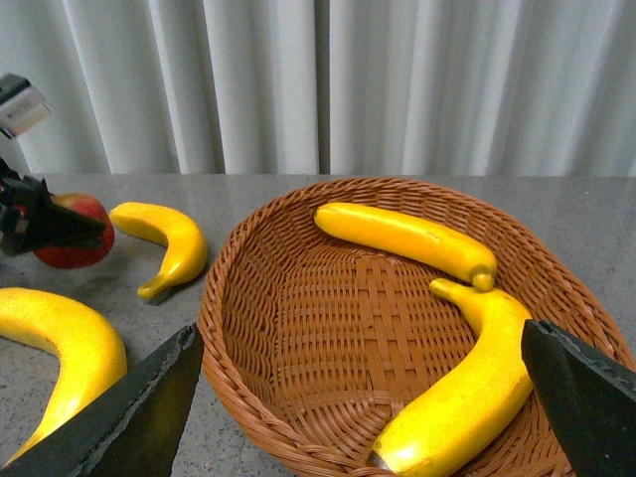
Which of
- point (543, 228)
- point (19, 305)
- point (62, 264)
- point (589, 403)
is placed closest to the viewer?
point (589, 403)

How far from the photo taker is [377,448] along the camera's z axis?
0.613 ft

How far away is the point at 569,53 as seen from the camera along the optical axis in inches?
21.77

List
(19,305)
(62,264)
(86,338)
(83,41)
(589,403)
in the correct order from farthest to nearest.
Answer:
(83,41) → (62,264) → (19,305) → (86,338) → (589,403)

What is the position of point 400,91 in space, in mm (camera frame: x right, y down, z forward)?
(125, -230, 598)

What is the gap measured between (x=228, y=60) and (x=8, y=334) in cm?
44.0

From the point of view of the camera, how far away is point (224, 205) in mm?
541

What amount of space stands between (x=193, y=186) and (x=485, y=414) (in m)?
0.516

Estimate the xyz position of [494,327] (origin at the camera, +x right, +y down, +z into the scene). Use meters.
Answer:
(0.115, 0.055, 0.258)

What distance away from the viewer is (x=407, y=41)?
0.556m

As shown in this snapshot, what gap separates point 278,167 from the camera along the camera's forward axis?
670 mm

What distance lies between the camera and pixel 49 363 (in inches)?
11.71

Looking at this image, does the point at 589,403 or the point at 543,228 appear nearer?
the point at 589,403

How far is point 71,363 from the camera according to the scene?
25.1cm

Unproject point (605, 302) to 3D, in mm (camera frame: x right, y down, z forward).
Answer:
(259, 54, 354)

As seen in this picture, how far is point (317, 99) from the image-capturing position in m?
0.607

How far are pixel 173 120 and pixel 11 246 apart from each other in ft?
1.194

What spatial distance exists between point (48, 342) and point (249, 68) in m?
0.462

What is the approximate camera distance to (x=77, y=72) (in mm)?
602

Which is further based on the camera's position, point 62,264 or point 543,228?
point 543,228

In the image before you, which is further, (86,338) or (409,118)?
(409,118)

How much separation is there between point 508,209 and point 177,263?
41.6cm

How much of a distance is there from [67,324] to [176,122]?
417 mm
